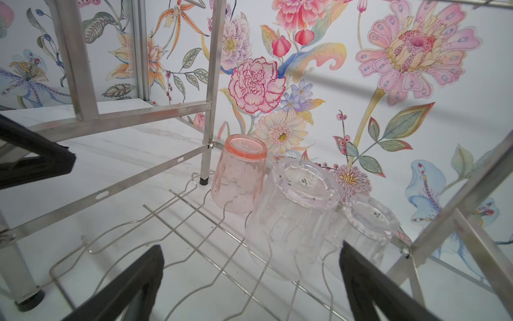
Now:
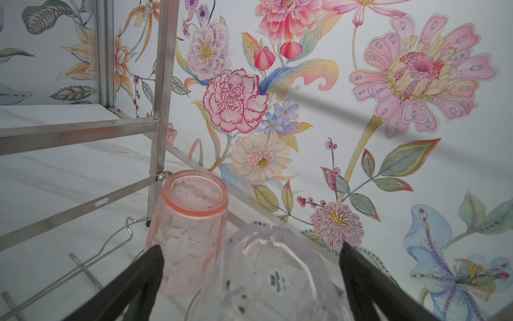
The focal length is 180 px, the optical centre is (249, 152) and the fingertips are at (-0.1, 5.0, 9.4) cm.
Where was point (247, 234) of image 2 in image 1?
[284, 162]
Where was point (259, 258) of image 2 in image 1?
[293, 174]
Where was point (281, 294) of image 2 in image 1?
[308, 185]
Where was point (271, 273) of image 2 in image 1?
[301, 178]
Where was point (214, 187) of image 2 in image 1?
[255, 144]
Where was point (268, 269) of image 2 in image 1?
[299, 177]
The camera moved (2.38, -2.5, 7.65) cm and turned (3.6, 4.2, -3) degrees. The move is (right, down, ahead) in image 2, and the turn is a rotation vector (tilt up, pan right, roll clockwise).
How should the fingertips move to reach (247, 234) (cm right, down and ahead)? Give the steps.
Match in image 1: (284, 162)
Lens distortion: small
With the camera's turn undone = (284, 162) rotated by (-3.6, -4.2, 3) degrees = (270, 175)
Parallax in y = 175 - 234 = -59 px
Pixels from centre = 175 - 152 = 23 px
Depth = (focal length * move down - pixels from centre * move ahead) / parallax = (180 * (-2.5) - 23 * 7.65) / (-59) = (-450 - 175.95) / (-59) = -625.95 / (-59) = 10.6 cm
Right of the camera ≈ -0.1 cm
Down from the camera ≈ 4.5 cm
Offset = (right, down, depth) - fingertips = (-0.1, 4.5, 10.6) - (-0.1, 5.0, 9.4) = (0.0, -0.5, 1.2) cm
Between the fingers? maybe
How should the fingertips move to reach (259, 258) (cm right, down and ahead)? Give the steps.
Match in image 1: (293, 174)
Lens distortion: small
With the camera's turn undone = (293, 174) rotated by (-3.6, -4.2, 3) degrees = (278, 187)
Parallax in y = 187 - 258 = -71 px
Pixels from centre = 187 - 152 = 35 px
Depth = (focal length * move down - pixels from centre * move ahead) / parallax = (180 * (-2.5) - 35 * 7.65) / (-71) = (-450 - 267.75) / (-71) = -717.75 / (-71) = 10.1 cm
Right of the camera ≈ 0.6 cm
Down from the camera ≈ 5.6 cm
Offset = (right, down, depth) - fingertips = (0.6, 5.6, 10.1) - (-0.1, 5.0, 9.4) = (0.7, 0.6, 0.7) cm
Between the fingers? yes
